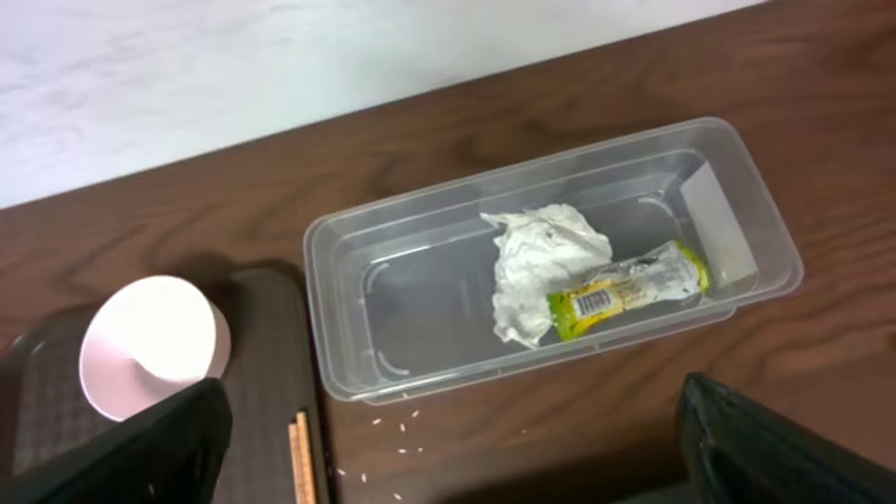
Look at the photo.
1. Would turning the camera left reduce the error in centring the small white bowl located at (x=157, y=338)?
yes
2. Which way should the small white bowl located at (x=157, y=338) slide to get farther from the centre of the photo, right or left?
left
